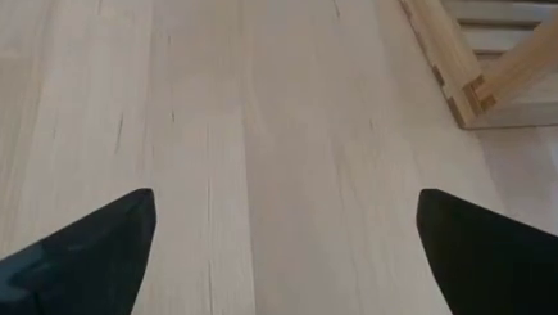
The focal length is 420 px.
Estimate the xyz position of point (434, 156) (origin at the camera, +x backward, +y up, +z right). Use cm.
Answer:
(-23.7, 0.1, 8.5)

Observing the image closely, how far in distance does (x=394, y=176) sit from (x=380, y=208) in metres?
0.022

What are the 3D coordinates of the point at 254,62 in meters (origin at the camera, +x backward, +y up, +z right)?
(-0.228, 0.052, -0.014)

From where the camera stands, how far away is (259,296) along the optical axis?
0.173 meters

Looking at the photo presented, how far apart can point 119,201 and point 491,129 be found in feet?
0.775

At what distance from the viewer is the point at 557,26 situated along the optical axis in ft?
0.641

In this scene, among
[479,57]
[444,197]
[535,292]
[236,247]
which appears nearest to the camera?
[535,292]

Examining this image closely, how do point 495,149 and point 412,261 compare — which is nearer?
point 412,261

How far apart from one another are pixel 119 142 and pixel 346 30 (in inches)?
6.17

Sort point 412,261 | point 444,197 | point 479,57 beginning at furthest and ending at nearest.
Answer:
1. point 479,57
2. point 412,261
3. point 444,197

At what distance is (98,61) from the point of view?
19.8cm

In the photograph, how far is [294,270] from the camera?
0.599ft

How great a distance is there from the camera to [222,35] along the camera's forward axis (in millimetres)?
230

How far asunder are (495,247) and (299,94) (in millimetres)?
157

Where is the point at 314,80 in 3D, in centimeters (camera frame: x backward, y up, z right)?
(-23.5, 4.3, 2.0)

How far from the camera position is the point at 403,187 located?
0.221m

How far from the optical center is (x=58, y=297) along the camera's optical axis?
0.061 metres

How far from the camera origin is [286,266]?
18.2cm

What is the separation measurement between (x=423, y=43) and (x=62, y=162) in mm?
223

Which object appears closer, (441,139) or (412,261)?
(412,261)

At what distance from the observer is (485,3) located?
0.317 metres

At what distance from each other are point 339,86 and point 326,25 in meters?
0.047

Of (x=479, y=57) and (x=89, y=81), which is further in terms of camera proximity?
(x=479, y=57)
